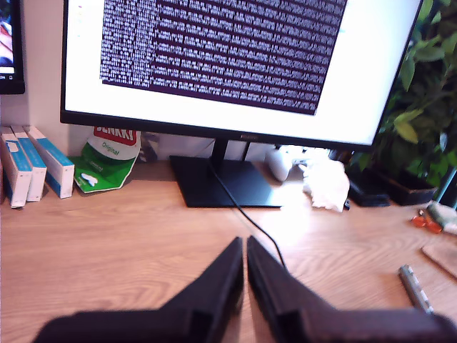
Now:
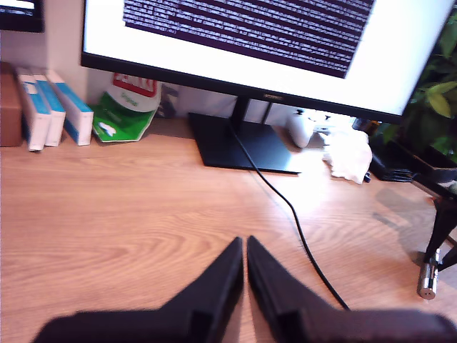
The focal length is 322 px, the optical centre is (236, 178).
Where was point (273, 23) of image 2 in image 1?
[242, 72]
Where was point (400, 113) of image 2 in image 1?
[369, 142]
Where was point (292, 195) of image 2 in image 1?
[275, 229]
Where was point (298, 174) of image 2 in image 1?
[280, 207]
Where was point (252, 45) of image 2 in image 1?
[224, 92]
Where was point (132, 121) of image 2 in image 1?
[114, 169]
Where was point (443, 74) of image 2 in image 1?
[407, 103]
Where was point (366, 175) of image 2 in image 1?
[346, 203]
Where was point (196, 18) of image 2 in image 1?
[169, 72]
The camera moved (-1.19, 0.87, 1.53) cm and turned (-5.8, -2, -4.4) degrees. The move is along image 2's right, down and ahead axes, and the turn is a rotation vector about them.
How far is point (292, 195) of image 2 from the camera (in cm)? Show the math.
In image 1: (275, 229)
Lens distortion: small
Without the rotation = (275, 229) rotated by (5.8, 2, 4.4) degrees = (283, 199)
Disparity in x = 283 - 292 = -9 px, too small to triangulate
Estimated depth ≈ 51.7 cm
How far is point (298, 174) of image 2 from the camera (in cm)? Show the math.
In image 1: (280, 207)
Lens distortion: small
Without the rotation = (280, 207) rotated by (5.8, 2, 4.4) degrees = (290, 178)
Disparity in x = 290 - 298 = -8 px, too small to triangulate
Estimated depth ≈ 58.1 cm
